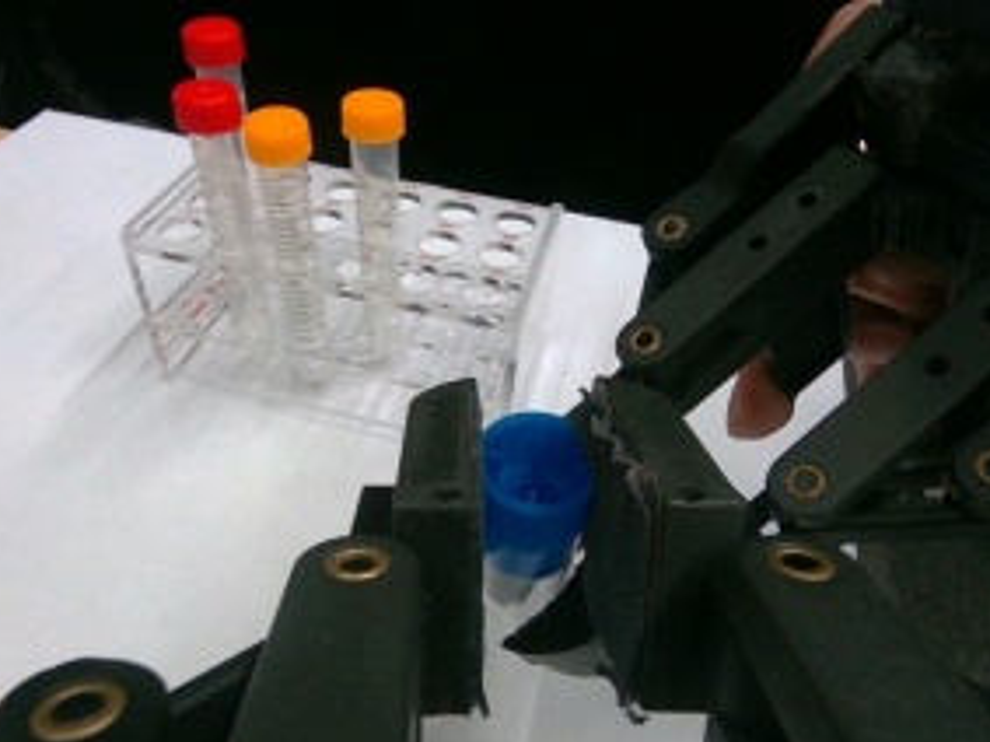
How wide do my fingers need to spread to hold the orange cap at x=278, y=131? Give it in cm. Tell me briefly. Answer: roughly 2.0 cm
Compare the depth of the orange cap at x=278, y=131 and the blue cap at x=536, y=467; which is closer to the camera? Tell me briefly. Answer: That would be the blue cap.
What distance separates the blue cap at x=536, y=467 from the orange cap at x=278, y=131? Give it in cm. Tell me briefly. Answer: Close to 18.6 cm.
